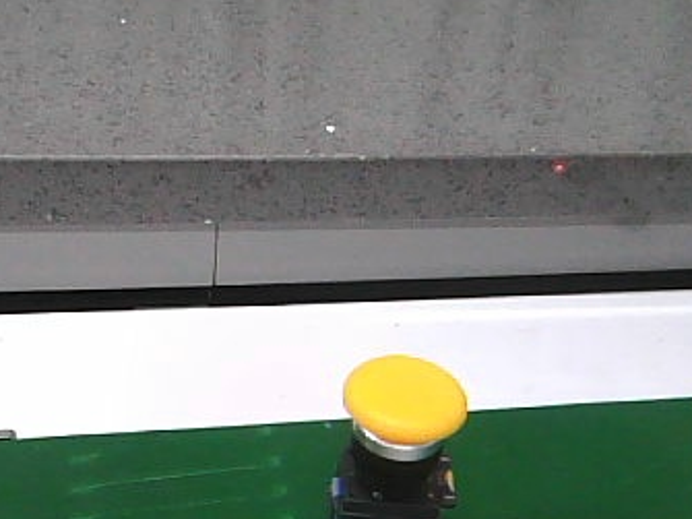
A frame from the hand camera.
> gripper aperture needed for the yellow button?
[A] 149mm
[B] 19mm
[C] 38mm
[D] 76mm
C
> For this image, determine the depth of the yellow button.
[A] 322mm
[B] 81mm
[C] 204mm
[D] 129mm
A
